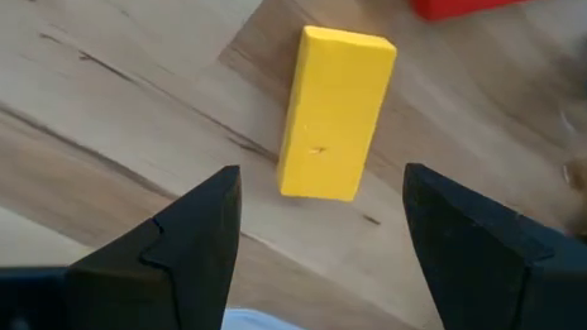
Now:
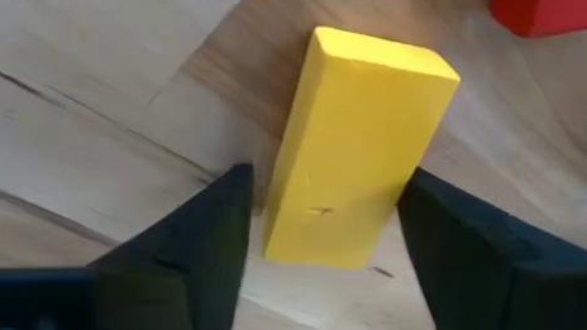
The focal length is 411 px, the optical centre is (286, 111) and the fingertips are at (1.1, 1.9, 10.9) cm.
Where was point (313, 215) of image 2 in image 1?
[313, 154]
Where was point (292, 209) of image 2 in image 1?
[297, 151]
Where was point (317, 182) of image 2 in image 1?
[313, 128]
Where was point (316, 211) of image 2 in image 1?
[315, 150]
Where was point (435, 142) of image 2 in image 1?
[390, 100]
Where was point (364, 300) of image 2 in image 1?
[358, 246]
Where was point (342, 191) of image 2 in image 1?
[331, 134]
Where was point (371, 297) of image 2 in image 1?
[363, 243]
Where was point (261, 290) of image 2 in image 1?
[274, 234]
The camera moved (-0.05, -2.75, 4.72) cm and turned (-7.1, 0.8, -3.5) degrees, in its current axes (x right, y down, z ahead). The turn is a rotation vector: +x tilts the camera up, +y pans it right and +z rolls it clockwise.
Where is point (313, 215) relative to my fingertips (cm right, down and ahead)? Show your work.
Same point in image 1: (313, 154)
Lens distortion: small
Corrected for the turn = (313, 154) rotated by (7.1, -0.8, 3.5) degrees = (306, 104)
Shift in y = 104 - 215 = -111 px
Pixels from centre = 104 - 111 = -7 px
Depth = (focal length · move down - pixels from centre · move ahead) / shift = (411 · (-2.75) - (-7) · 4.72) / (-111) = (-1130.25 - (-33.04)) / (-111) = -1097.21 / (-111) = 9.9 cm
Right of the camera = (x - centre x) · depth / focal length = (313 - 286) · 9.9 / 411 = 0.7 cm
Down from the camera = (y - centre y) · depth / focal length = (215 - 111) · 9.9 / 411 = 2.5 cm
Offset = (right, down, depth) - fingertips = (0.7, 2.5, 9.9) - (1.1, 1.9, 10.9) = (-0.4, 0.6, -1.0) cm
Between the fingers? yes
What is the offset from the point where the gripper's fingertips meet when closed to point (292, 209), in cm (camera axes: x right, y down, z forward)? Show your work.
Same point in image 1: (297, 151)
Lens distortion: small
Corrected for the turn = (297, 151) rotated by (7.1, -0.8, 3.5) degrees = (290, 100)
Shift in y = 100 - 209 = -109 px
Pixels from centre = 100 - 111 = -11 px
Depth = (focal length · move down - pixels from centre · move ahead) / shift = (411 · (-2.75) - (-11) · 4.72) / (-109) = (-1130.25 - (-51.92)) / (-109) = -1078.33 / (-109) = 9.9 cm
Right of the camera = (x - centre x) · depth / focal length = (292 - 286) · 9.9 / 411 = 0.1 cm
Down from the camera = (y - centre y) · depth / focal length = (209 - 111) · 9.9 / 411 = 2.4 cm
Offset = (right, down, depth) - fingertips = (0.1, 2.4, 9.9) - (1.1, 1.9, 10.9) = (-1.0, 0.5, -1.0) cm
Between the fingers? yes
